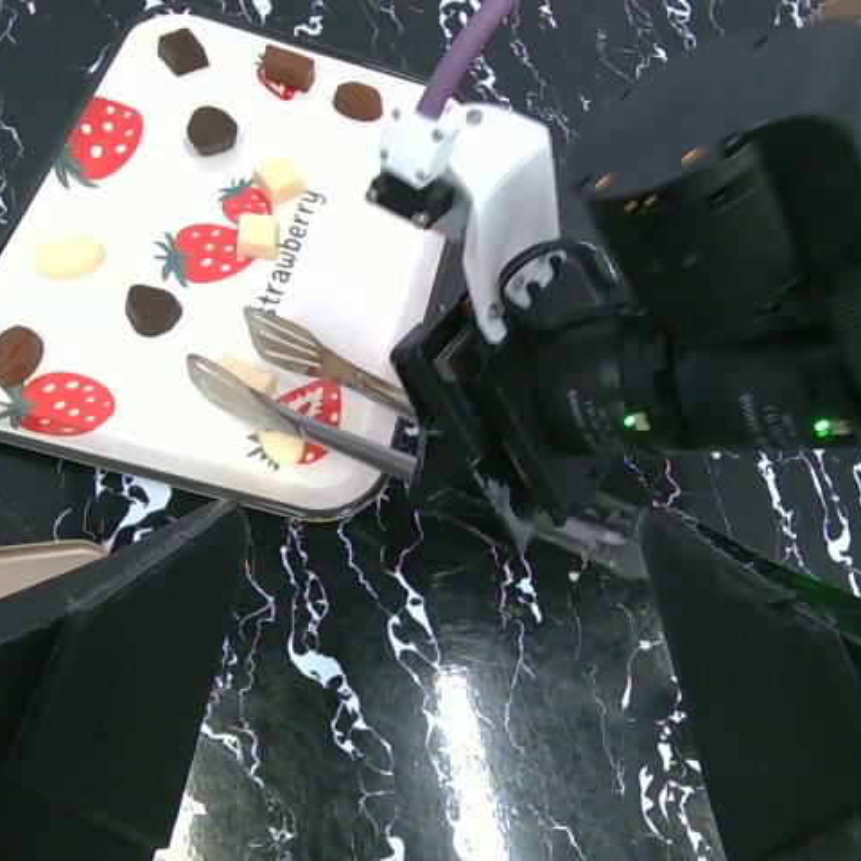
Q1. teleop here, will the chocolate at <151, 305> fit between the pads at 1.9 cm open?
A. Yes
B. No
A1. B

